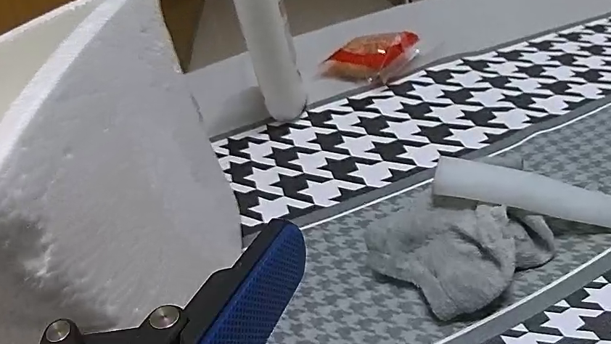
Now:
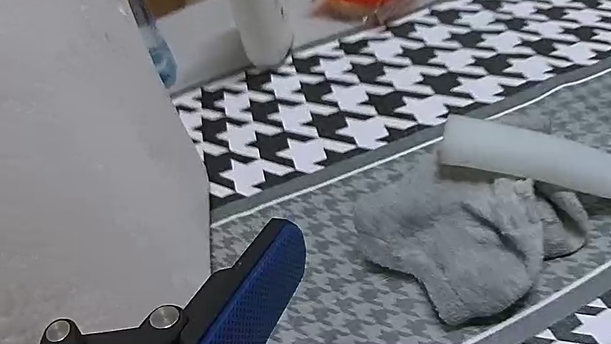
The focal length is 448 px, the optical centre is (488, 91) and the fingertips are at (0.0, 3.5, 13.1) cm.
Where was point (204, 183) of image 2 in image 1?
[236, 215]
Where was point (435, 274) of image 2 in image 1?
[429, 279]
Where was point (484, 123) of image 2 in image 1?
[468, 162]
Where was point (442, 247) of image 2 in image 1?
[435, 259]
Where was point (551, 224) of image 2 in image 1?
[523, 241]
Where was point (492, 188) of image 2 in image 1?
[474, 212]
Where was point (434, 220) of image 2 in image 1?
[429, 239]
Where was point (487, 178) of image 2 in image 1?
[470, 205]
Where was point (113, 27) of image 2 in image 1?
[171, 82]
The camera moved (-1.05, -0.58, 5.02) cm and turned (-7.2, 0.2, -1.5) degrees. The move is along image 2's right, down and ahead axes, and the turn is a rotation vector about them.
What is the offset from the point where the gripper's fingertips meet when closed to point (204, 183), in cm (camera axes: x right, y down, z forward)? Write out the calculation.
Match in image 1: (236, 215)
Lens distortion: too large to triangulate
Depth by eye ≈ 19.6 cm
Right of the camera ≈ -14.8 cm
Down from the camera ≈ 4.8 cm
From the fingertips = (right, down, depth) - fingertips = (-14.8, 4.8, 19.6) - (0.0, 3.5, 13.1) = (-14.8, 1.3, 6.5) cm
Between the fingers? no
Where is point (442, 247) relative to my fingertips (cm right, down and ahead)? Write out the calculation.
Match in image 1: (435, 259)
Lens distortion: too large to triangulate
Depth by eye ≈ 17.0 cm
Right of the camera ≈ -1.8 cm
Down from the camera ≈ 6.2 cm
From the fingertips = (right, down, depth) - fingertips = (-1.8, 6.2, 17.0) - (0.0, 3.5, 13.1) = (-1.8, 2.7, 3.9) cm
Between the fingers? no
